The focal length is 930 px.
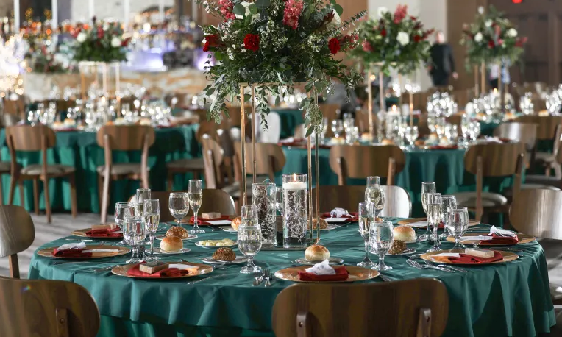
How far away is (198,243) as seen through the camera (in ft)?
12.0

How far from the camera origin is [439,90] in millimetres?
14583

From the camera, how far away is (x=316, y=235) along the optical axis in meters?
3.81

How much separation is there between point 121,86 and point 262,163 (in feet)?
32.6

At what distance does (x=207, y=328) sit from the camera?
306cm

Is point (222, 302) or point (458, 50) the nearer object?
point (222, 302)

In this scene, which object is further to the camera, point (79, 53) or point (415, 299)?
point (79, 53)

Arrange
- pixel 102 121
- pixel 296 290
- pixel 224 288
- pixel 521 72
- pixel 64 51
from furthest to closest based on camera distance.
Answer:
1. pixel 521 72
2. pixel 64 51
3. pixel 102 121
4. pixel 224 288
5. pixel 296 290

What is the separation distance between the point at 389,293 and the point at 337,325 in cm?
17

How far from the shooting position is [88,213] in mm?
9371

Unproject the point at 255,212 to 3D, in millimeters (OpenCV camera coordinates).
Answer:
(-97, 166, 3539)

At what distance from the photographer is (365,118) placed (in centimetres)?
1017

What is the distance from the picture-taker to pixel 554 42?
1879 cm

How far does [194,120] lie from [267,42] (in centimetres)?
695

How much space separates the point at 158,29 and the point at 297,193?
594 inches

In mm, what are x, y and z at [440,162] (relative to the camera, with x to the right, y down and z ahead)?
(1189, -47, 6936)

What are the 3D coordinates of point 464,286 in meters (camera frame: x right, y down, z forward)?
(0.60, 0.39, 3.04)

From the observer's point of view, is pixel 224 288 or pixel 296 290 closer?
pixel 296 290

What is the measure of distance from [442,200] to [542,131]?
207 inches

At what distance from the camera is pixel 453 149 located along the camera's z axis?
7048mm

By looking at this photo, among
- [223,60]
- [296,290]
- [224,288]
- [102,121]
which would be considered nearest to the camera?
[296,290]

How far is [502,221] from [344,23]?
13.0 feet

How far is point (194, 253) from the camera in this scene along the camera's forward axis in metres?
3.52
